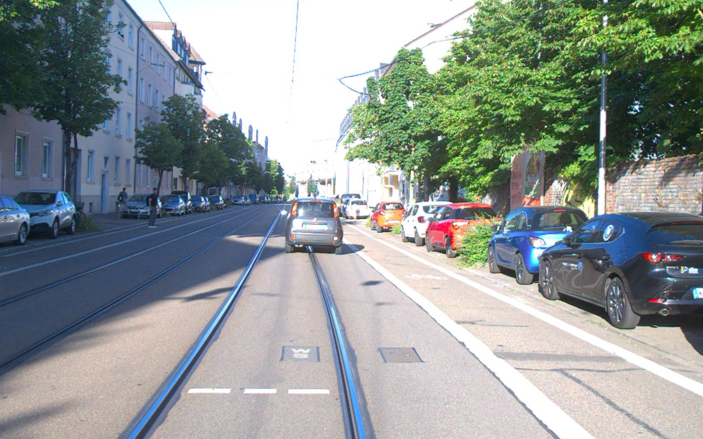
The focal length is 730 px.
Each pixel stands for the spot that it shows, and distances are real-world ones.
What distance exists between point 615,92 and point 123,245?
14.8 m

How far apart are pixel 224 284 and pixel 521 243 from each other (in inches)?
233

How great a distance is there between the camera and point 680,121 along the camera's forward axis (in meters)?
17.6

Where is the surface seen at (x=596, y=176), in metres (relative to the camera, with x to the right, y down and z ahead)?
(6.44, -1.09, 19.09)

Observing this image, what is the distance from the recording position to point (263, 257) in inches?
724

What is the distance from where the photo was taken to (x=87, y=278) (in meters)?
13.1

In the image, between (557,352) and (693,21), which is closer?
(557,352)

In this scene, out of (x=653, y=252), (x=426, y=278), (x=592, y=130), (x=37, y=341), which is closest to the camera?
(x=37, y=341)

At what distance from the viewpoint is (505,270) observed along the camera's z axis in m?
16.9

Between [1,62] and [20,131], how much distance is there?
46.4ft

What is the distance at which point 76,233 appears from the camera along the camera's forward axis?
1101 inches

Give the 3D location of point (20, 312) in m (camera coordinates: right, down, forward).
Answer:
(-4.25, 1.14, 9.36)

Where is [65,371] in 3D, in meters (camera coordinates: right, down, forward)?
(-2.45, 1.24, 6.26)

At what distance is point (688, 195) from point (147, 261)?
11818 millimetres

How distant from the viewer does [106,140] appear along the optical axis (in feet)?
151

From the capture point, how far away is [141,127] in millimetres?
57475

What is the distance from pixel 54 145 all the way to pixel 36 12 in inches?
815

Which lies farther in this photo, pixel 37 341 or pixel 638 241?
pixel 638 241

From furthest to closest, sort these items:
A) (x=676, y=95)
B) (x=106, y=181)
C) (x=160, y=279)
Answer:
1. (x=106, y=181)
2. (x=676, y=95)
3. (x=160, y=279)

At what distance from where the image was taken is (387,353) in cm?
728

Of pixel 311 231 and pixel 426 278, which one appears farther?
pixel 311 231

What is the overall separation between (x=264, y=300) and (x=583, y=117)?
1271 centimetres

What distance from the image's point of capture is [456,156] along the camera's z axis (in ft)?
115
